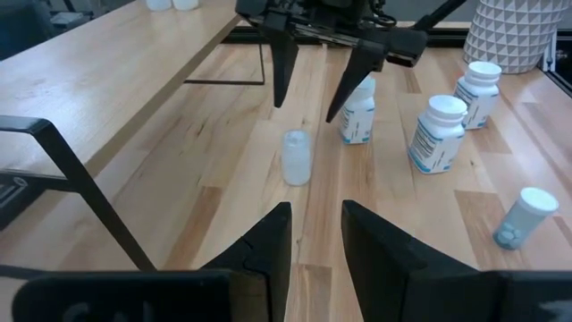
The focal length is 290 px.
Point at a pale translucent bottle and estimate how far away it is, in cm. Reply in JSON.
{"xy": [297, 155], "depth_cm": 30.9}
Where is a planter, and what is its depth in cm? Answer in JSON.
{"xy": [513, 27], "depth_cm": 48.9}
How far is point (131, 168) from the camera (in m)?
0.386
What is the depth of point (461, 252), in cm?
27.3
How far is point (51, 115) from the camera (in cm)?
20.6
